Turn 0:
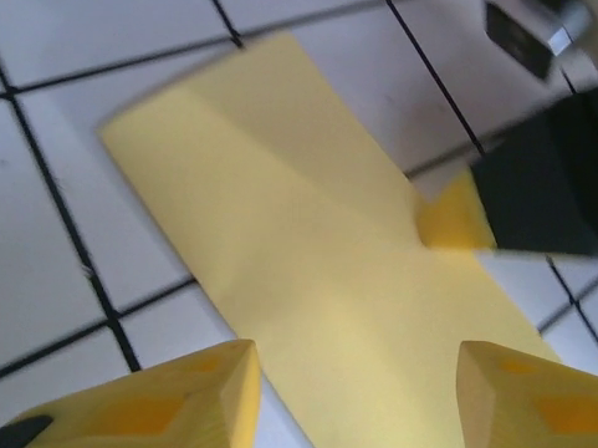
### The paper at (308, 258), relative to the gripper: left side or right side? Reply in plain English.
Left.

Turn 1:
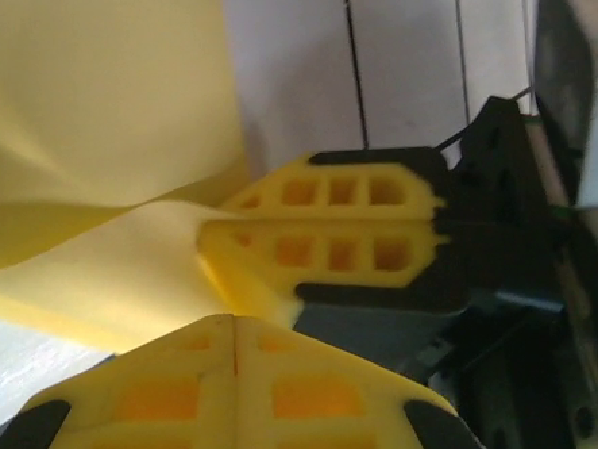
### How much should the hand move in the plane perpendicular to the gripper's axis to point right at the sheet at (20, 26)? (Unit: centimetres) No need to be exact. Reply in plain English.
Adjust 5 cm to the left and 4 cm up.

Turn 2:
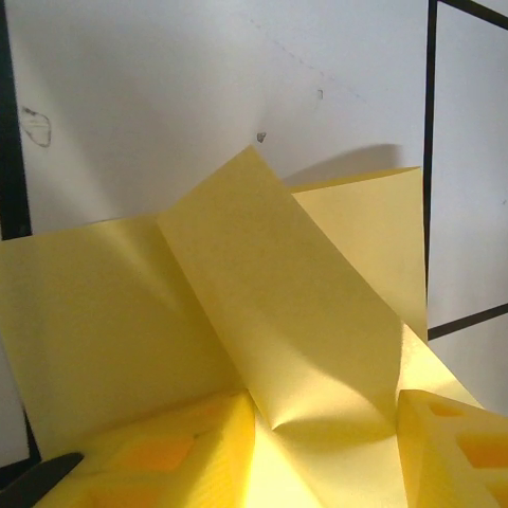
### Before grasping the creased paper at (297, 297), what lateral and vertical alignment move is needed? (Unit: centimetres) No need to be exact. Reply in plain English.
That's 1 cm to the left and 3 cm up.

